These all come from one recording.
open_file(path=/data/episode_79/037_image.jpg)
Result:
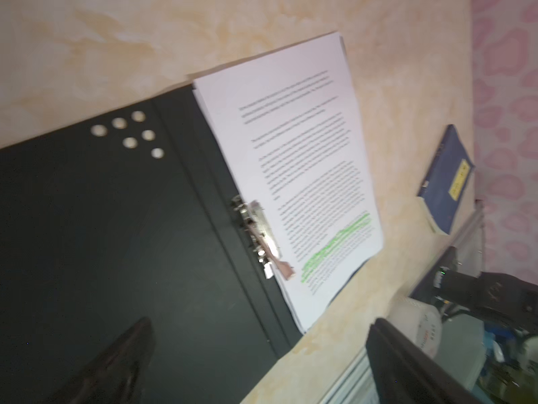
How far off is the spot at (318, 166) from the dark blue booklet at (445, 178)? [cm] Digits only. 36.8
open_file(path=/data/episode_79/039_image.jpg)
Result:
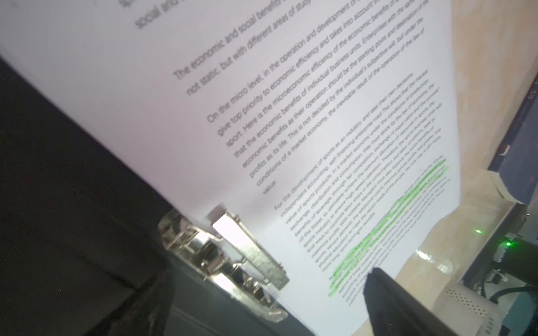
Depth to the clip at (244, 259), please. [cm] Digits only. 11.9
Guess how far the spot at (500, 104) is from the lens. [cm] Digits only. 23.1
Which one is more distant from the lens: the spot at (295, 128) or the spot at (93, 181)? spot at (295, 128)
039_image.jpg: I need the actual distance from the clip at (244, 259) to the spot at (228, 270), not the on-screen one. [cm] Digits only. 1.0
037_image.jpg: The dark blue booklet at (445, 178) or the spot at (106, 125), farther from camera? dark blue booklet at (445, 178)
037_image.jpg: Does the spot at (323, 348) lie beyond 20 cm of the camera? Yes
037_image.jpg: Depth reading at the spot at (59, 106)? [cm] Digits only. 15.2
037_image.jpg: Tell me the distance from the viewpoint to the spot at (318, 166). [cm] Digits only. 29.4
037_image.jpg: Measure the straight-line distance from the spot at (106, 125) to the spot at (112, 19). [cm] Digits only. 7.4
